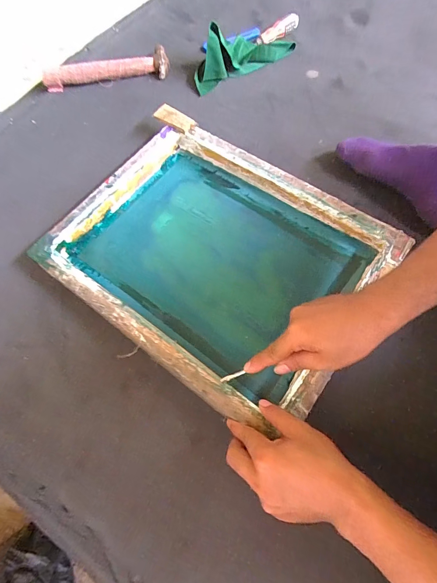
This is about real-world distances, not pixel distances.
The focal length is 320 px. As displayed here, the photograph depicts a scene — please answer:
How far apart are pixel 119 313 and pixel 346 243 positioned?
360 mm

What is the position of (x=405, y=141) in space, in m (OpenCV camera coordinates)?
(0.351, -0.281, 0.604)

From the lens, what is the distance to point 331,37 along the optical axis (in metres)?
0.692

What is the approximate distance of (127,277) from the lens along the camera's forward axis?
506 mm

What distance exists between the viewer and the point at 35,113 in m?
0.641

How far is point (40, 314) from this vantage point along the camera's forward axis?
0.483m

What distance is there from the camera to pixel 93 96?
65.2 centimetres

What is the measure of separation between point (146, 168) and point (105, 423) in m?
0.415

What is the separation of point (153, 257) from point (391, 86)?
58.5 cm

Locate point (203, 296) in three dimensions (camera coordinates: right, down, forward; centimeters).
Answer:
(-2.3, 0.7, 49.4)

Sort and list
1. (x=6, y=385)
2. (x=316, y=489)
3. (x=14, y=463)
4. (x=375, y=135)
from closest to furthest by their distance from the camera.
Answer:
(x=316, y=489), (x=14, y=463), (x=6, y=385), (x=375, y=135)

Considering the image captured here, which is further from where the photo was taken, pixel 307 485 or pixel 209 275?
pixel 209 275

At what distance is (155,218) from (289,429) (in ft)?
1.265

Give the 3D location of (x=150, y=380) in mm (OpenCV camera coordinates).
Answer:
(-93, 122, 439)

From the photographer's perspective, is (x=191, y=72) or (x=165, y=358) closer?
(x=165, y=358)

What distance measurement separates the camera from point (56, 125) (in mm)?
630

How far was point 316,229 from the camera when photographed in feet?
1.715

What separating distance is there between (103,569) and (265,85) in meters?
0.801

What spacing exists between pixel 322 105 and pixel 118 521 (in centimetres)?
74.4

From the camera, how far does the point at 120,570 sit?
35.1 centimetres

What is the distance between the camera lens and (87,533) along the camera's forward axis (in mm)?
363

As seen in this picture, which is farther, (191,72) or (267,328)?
(191,72)

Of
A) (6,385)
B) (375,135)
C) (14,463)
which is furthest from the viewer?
(375,135)
